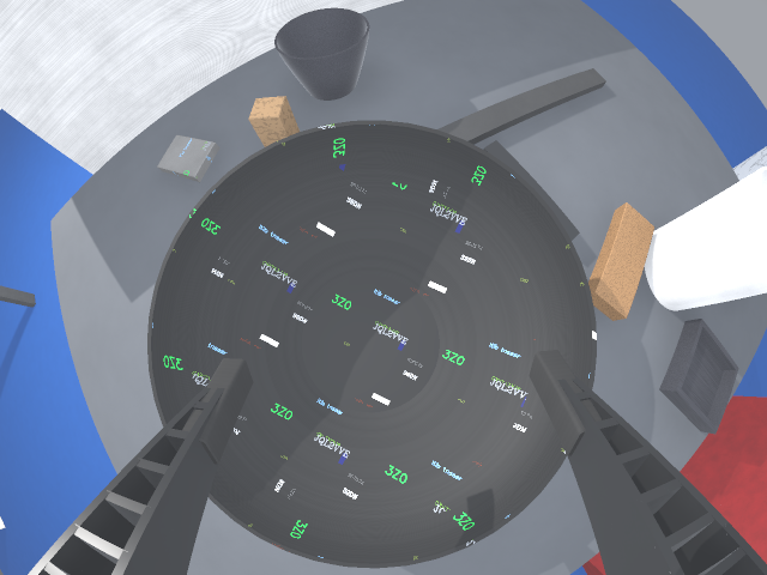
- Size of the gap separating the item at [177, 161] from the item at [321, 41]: 0.093 metres
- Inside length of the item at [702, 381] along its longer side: 0.085 metres
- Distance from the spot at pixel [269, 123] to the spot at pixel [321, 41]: 0.121 metres
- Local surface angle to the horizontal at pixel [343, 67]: 78°
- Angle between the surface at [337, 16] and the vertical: 10°
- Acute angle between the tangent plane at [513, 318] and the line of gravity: 54°
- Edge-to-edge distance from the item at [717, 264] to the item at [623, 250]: 0.007 metres
